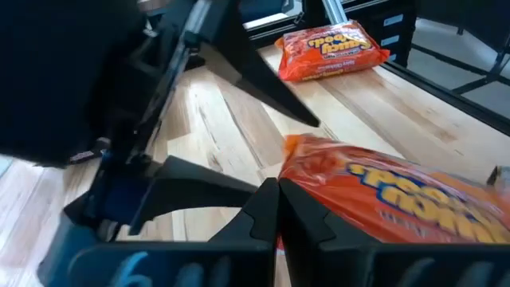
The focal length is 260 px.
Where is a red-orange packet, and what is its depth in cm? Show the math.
Pixel: (328, 50)
Opposite edges: (281, 59), (374, 41)
Size in pixels = sqrt((374 - 281)**2 + (59 - 41)**2) = 95 px
True size ~ 13.5 cm
Distance = focal length * true size / size in pixels = 260 * 13.5 / 95 = 36.9 cm
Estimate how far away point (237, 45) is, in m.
0.117
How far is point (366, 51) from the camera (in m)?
0.351
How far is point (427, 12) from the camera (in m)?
2.498
